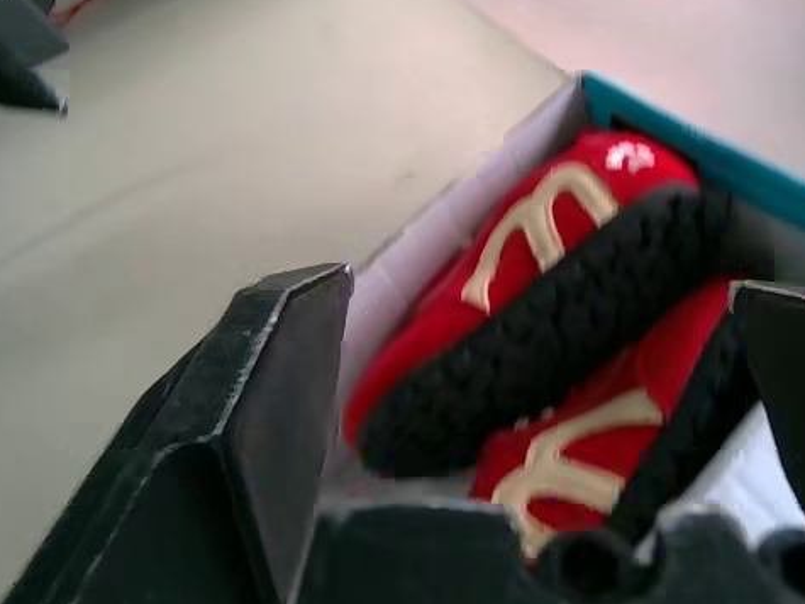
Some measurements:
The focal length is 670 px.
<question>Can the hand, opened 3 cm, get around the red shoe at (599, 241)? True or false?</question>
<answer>False.</answer>
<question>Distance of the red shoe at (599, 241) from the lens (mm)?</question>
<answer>228 mm.</answer>
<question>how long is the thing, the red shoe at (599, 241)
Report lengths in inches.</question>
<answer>6.2 in.</answer>
